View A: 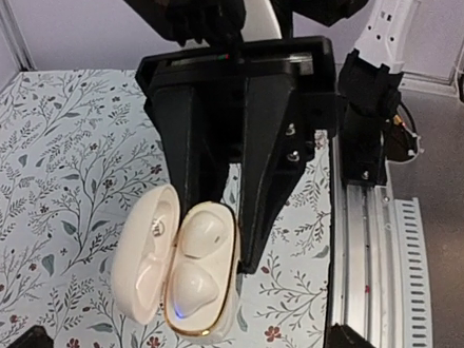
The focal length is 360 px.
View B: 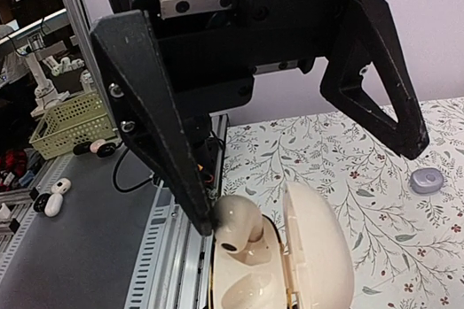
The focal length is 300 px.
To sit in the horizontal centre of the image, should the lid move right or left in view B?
left

